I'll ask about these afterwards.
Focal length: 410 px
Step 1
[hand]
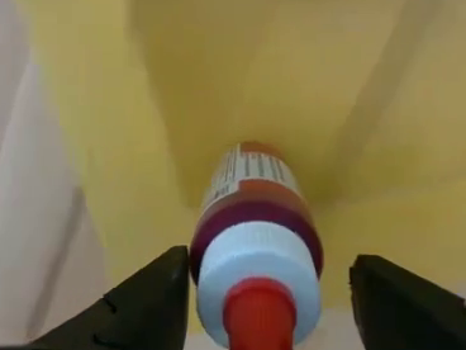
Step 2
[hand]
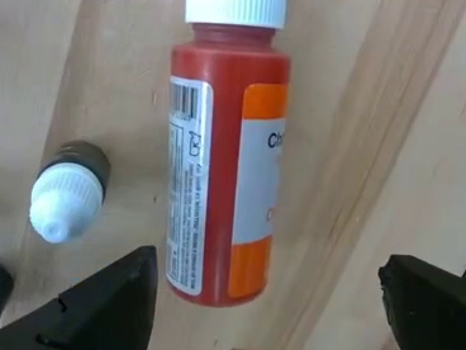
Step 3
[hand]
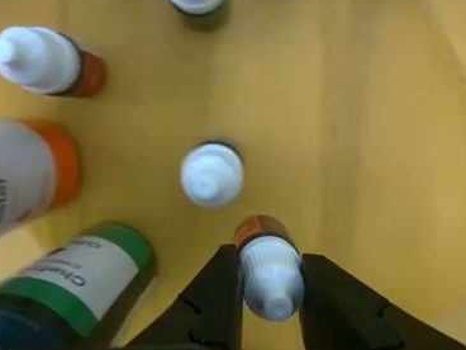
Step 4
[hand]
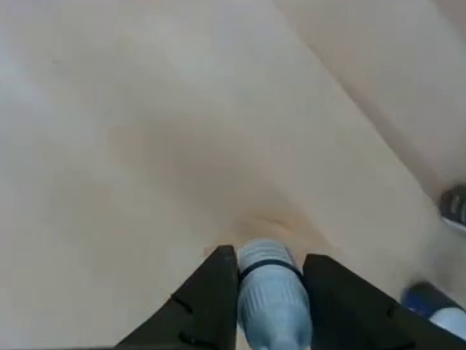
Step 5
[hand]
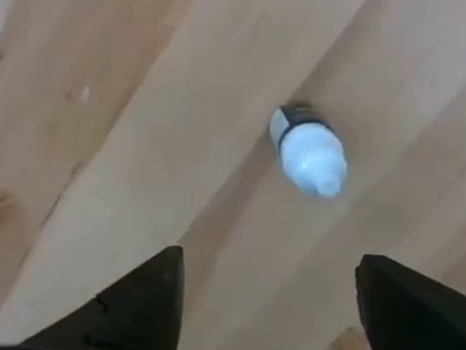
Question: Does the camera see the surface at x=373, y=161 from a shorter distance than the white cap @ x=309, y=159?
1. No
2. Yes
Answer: 1

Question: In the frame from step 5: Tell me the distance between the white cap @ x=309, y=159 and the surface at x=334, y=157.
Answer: 0.007m.

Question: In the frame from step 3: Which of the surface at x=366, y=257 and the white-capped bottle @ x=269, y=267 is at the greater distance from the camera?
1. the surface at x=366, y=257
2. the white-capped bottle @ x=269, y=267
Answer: 1

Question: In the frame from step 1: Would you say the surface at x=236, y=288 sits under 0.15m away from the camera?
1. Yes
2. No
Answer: 1

